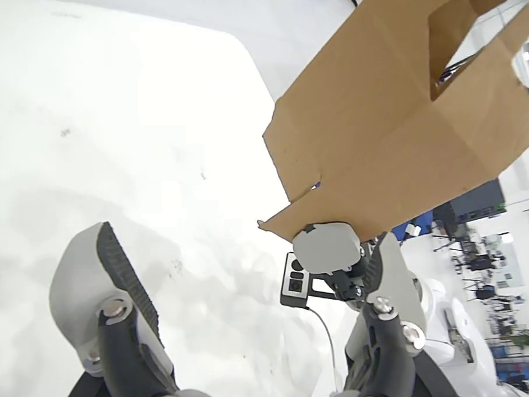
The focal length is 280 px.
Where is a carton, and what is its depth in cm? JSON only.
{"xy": [401, 112], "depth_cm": 14.4}
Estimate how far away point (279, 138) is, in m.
0.21
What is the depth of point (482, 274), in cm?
640.0
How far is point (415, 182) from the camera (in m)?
0.17
